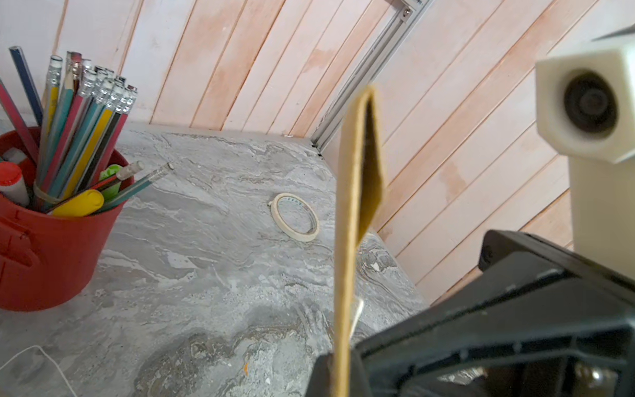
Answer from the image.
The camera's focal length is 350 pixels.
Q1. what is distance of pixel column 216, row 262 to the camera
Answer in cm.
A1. 45.7 centimeters

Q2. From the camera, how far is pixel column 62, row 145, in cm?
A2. 27.4 centimeters

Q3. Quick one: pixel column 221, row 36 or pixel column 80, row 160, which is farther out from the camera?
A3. pixel column 221, row 36

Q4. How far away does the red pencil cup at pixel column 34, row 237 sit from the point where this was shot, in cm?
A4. 26.3 centimeters

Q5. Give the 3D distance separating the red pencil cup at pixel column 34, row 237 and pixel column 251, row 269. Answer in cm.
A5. 25.4 centimeters

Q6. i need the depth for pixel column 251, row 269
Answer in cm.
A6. 48.1 centimeters

